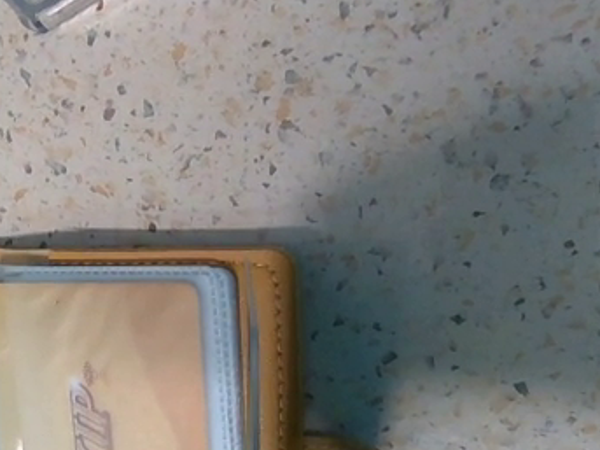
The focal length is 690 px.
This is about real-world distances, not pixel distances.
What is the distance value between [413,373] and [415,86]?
56mm

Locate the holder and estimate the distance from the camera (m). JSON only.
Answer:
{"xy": [279, 330], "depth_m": 0.138}

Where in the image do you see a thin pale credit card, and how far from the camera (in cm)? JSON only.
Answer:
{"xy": [254, 400], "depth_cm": 13.7}

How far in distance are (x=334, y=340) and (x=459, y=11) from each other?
0.07 metres

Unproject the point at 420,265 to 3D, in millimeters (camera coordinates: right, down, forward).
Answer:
(24, 8, 137)

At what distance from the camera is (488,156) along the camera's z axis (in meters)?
0.13

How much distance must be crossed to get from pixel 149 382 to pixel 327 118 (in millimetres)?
67

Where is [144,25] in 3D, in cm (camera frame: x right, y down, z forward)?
(-3.4, -4.3, 15.0)

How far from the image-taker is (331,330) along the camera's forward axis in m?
0.14

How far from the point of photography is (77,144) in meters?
0.16

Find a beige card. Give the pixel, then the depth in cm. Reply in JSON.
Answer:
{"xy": [112, 419], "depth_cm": 14.6}

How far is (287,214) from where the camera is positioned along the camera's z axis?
0.473 feet

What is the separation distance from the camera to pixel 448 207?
0.443 feet

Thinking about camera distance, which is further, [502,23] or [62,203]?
[62,203]

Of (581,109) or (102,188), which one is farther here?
(102,188)

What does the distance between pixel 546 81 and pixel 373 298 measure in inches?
2.01

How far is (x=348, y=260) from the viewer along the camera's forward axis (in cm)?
14.1

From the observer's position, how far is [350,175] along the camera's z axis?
0.14 metres

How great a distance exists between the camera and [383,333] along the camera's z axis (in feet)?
0.46
